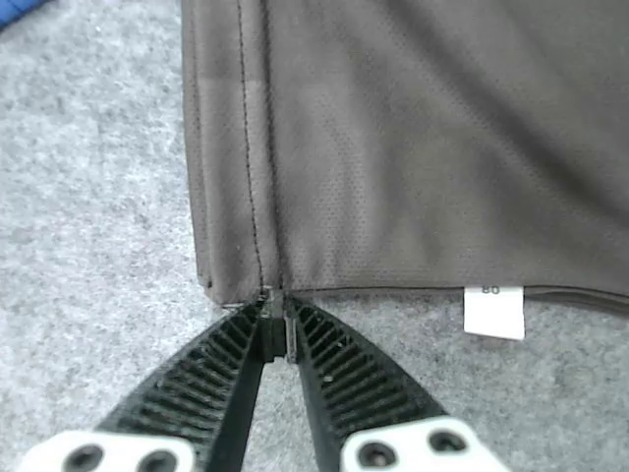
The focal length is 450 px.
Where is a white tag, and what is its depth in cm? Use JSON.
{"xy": [494, 310], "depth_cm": 13.0}
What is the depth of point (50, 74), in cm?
12.9
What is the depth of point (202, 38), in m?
0.115
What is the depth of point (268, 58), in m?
0.118
